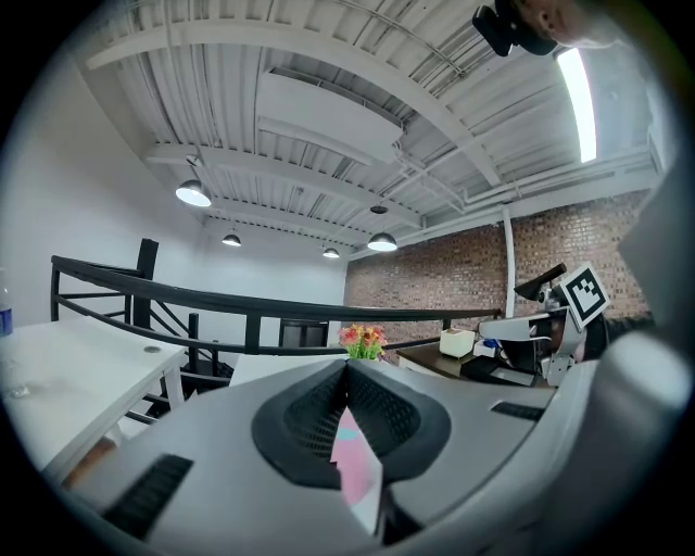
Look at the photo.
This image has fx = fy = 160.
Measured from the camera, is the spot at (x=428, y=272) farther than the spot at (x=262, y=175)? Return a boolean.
true

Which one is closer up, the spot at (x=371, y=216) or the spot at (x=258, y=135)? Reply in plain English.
Between the spot at (x=371, y=216) and the spot at (x=258, y=135), the one closer to the camera is the spot at (x=258, y=135).

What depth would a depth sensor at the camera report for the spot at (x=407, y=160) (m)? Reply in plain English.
Along the camera's viewing axis, the spot at (x=407, y=160) is 1.77 m out.

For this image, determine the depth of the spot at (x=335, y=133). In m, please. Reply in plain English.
From where the picture was taken, the spot at (x=335, y=133) is about 1.38 m away.

